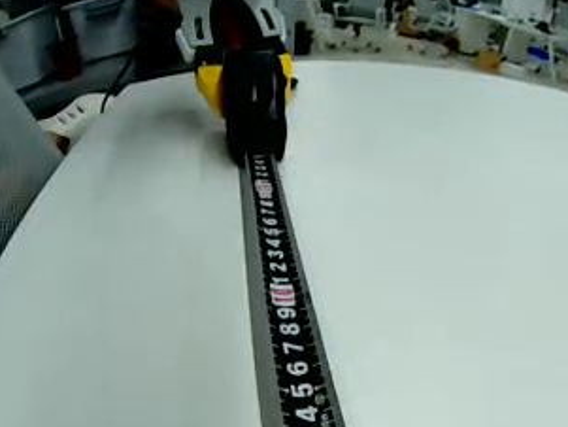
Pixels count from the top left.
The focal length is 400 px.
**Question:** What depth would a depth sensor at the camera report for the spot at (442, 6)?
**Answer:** I'd estimate 440.9 centimeters.

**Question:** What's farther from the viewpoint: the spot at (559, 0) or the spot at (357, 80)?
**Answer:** I think the spot at (559, 0).

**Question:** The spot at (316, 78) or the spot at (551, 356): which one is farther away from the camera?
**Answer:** It would be the spot at (316, 78).

